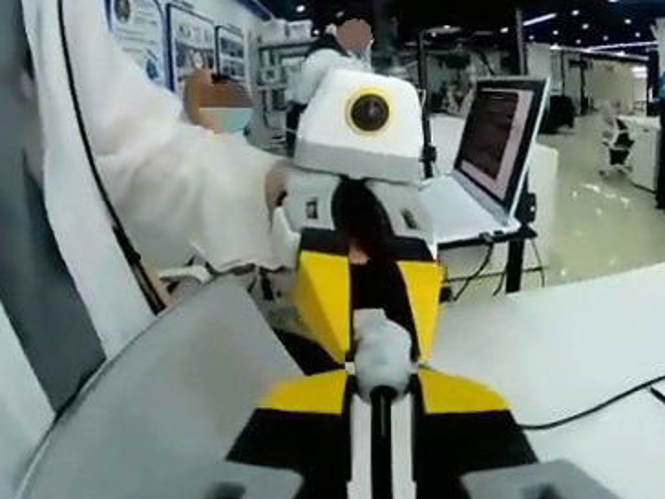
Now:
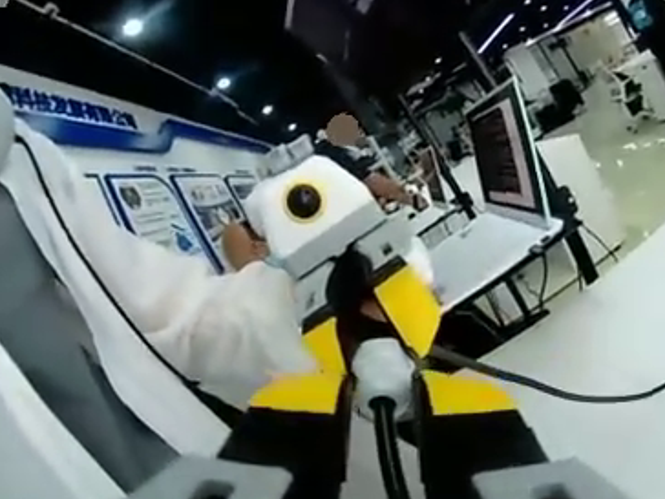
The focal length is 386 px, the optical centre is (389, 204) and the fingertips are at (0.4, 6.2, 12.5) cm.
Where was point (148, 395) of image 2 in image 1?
[75, 227]
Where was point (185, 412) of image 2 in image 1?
[102, 254]
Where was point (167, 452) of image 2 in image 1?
[73, 297]
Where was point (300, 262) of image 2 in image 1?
[315, 160]
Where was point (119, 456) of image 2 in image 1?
[25, 294]
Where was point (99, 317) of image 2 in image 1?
[57, 122]
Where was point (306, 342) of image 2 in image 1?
[296, 259]
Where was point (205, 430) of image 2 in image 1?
[114, 280]
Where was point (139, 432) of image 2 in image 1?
[53, 268]
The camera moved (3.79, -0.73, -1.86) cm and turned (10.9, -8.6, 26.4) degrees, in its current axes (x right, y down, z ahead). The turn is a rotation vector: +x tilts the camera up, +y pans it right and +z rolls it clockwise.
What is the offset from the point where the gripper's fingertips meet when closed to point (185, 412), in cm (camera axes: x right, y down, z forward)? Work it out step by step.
Same point in image 1: (102, 254)
Lens distortion: large, but it mostly cancels out here
With the camera's turn undone = (102, 254) rotated by (-10.9, 8.6, -26.4) degrees = (231, 431)
Shift in x = 231 - 185 = 46 px
Pixels from centre = 231 - 389 = -158 px
Depth = (focal length * move right - pixels from centre * move ahead) / shift = (386 * 3.79 - (-158) * (-1.86)) / 46 = (1462.94 - 293.88) / 46 = 1169.06 / 46 = 25.4 cm
Right of the camera: about -16.9 cm
Down from the camera: about 17.3 cm
Offset = (right, down, depth) - fingertips = (-16.9, 17.3, 25.4) - (0.4, 6.2, 12.5) = (-17.3, 11.1, 12.9) cm
Is that point where the fingertips would close? no
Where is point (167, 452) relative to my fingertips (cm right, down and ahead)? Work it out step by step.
Same point in image 1: (73, 297)
Lens distortion: too large to triangulate
Depth: about 20.3 cm
Right of the camera: about -16.2 cm
Down from the camera: about 18.1 cm
Offset = (right, down, depth) - fingertips = (-16.2, 18.1, 20.3) - (0.4, 6.2, 12.5) = (-16.6, 11.9, 7.8) cm
Is that point where the fingertips would close? no
